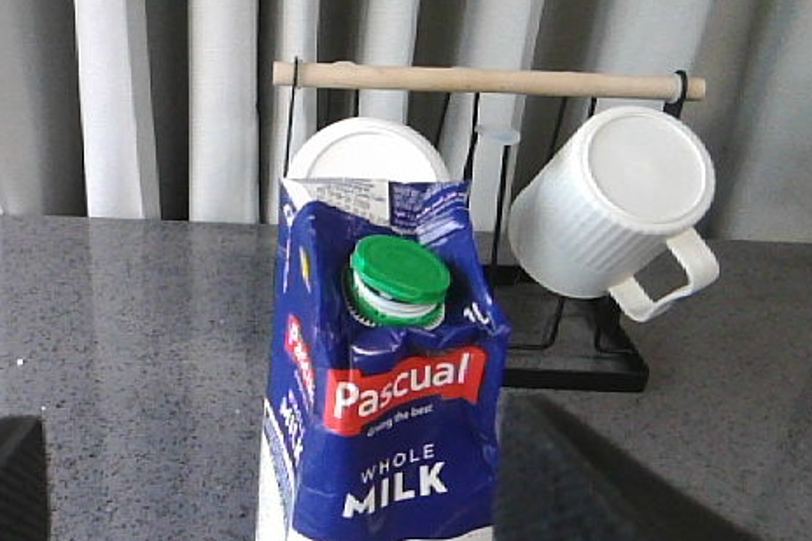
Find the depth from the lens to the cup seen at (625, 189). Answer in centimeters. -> 43.8 cm
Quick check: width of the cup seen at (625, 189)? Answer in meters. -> 0.098 m
